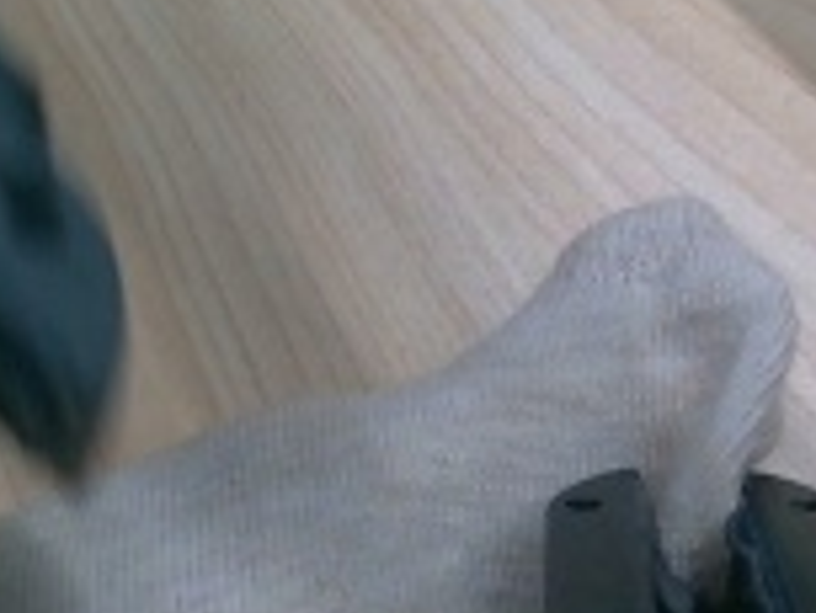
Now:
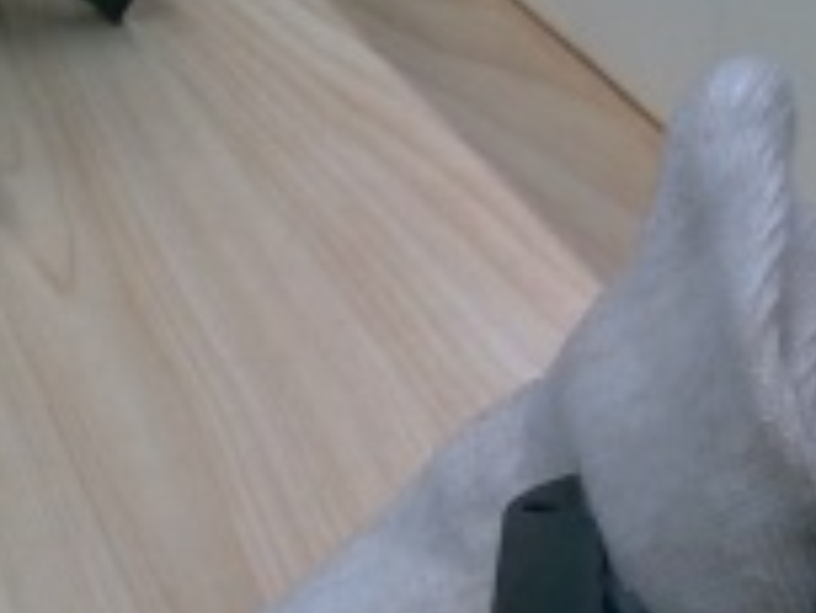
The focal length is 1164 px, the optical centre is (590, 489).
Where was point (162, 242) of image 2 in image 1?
out of view
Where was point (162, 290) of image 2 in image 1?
out of view
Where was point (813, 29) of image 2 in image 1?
out of view
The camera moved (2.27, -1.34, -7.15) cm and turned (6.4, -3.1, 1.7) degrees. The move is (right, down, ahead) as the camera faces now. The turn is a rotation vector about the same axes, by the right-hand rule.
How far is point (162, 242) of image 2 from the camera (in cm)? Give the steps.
In image 1: out of view, so can't triangulate
Depth by eye: about 27.0 cm
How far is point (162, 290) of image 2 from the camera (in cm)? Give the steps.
In image 1: out of view, so can't triangulate
Depth by eye: about 26.0 cm
